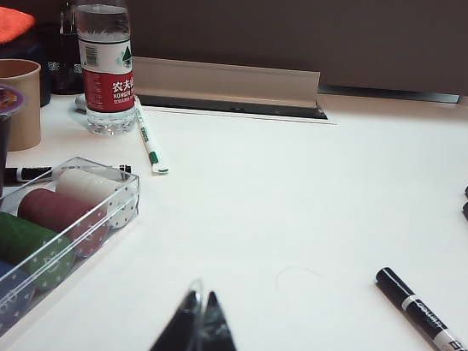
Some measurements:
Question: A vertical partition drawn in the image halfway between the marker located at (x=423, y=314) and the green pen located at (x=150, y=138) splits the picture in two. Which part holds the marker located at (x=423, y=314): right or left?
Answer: right

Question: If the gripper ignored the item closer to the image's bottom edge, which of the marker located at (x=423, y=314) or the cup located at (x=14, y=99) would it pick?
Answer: the cup

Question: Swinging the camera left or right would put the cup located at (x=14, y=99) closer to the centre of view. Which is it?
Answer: left

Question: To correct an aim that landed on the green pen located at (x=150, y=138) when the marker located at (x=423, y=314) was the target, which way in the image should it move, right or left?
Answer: right

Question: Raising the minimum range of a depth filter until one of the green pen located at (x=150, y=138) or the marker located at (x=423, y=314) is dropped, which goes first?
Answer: the marker

